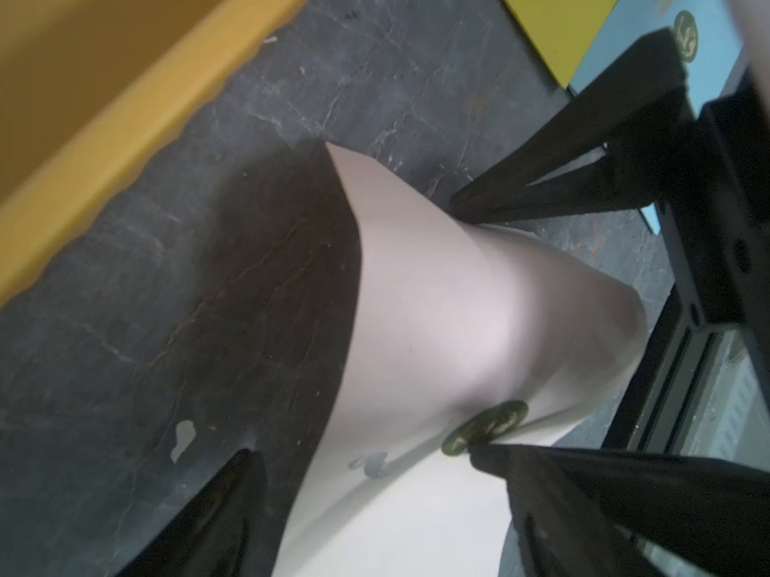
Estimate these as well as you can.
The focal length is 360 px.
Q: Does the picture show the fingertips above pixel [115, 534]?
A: yes
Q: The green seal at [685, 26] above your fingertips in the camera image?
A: yes
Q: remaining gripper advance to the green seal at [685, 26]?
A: 0.206 metres
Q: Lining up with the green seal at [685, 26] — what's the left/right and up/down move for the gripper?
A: right by 0.194 metres, up by 0.109 metres
